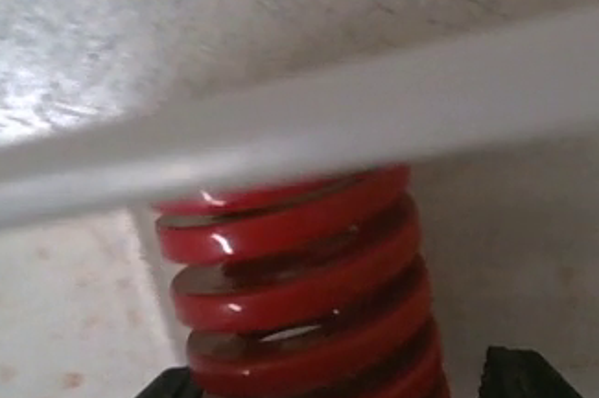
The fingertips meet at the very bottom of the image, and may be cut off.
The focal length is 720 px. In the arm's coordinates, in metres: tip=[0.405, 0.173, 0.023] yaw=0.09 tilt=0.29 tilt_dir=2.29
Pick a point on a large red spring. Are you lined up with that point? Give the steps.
Large red spring: at (303, 292)
Spot straight below the gripper: (338, 393)
Offset right in the picture ≈ 0.000 m
Offset up in the picture ≈ 0.022 m
Picture right, in the arm's axes = (cos(yaw), sin(yaw)) = (cos(0.09), sin(0.09)) = (0.996, 0.090)
Picture up, in the arm's axes = (-sin(yaw), cos(yaw)) = (-0.090, 0.996)
Move = offset right × picture right + offset up × picture up = 0.000 × (0.996, 0.090) + 0.022 × (-0.090, 0.996) = (-0.002, 0.022) m
Target = tip + move = (0.405, 0.173) + (-0.002, 0.022) = (0.403, 0.195) m
Length of the move = √((-0.002)² + 0.022²) = 0.022 m
Lined up (within 0.02 m)? 0.022 ≥ 0.02, so no
